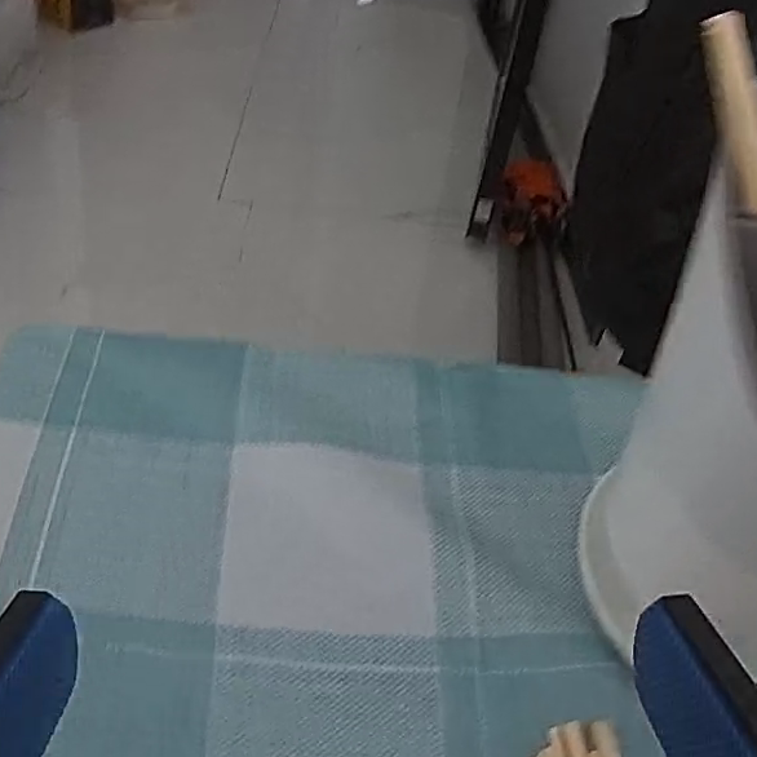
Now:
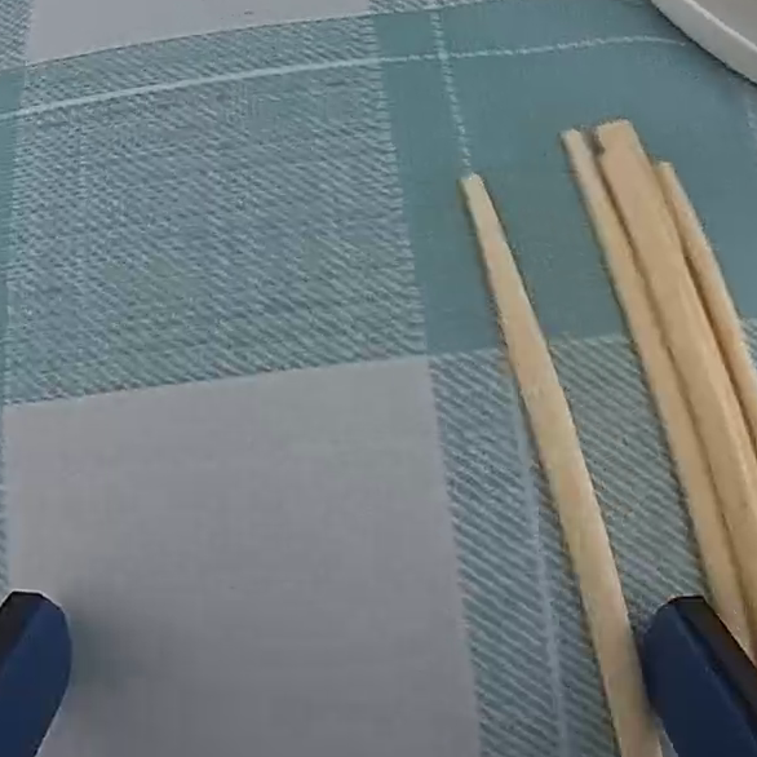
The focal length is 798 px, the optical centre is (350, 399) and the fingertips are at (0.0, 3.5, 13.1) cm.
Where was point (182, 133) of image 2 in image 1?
[320, 700]
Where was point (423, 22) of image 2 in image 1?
[467, 646]
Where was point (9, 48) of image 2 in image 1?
[205, 606]
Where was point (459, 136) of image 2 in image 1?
[481, 726]
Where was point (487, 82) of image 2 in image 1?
[502, 691]
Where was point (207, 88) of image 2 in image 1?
[335, 673]
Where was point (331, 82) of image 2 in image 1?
[410, 681]
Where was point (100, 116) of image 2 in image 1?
[268, 676]
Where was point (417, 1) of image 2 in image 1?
[466, 631]
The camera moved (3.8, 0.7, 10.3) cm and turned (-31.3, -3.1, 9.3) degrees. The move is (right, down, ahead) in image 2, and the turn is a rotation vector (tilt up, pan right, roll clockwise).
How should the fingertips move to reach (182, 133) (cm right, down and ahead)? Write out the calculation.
In image 1: (320, 700)
Lens distortion: large, but it has little effect on this depth
Corrected for the turn = (320, 700) rotated by (31.3, 3.1, -9.3) degrees = (376, 248)
Disparity in x = 376 - 182 = 194 px
Pixels from centre = 376 - 350 = 26 px
Depth = (focal length * move right - pixels from centre * move ahead) / disparity = (798 * 3.8 - 26 * 10.3) / 194 = (3032.4 - 267.8) / 194 = 2764.6 / 194 = 14.3 cm
Right of the camera: about -3.2 cm
Down from the camera: about -5.0 cm
From the fingertips = (right, down, depth) - fingertips = (-3.2, -5.0, 14.3) - (0.0, 3.5, 13.1) = (-3.2, -8.5, 1.2) cm
Between the fingers? no
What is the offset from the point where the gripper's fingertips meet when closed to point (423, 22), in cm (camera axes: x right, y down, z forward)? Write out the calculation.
In image 1: (467, 646)
Lens distortion: too large to triangulate
Depth by eye: about 14.3 cm
Right of the camera: about 1.4 cm
Down from the camera: about -7.4 cm
From the fingertips = (right, down, depth) - fingertips = (1.4, -7.4, 14.3) - (0.0, 3.5, 13.1) = (1.4, -10.9, 1.2) cm
Between the fingers? no
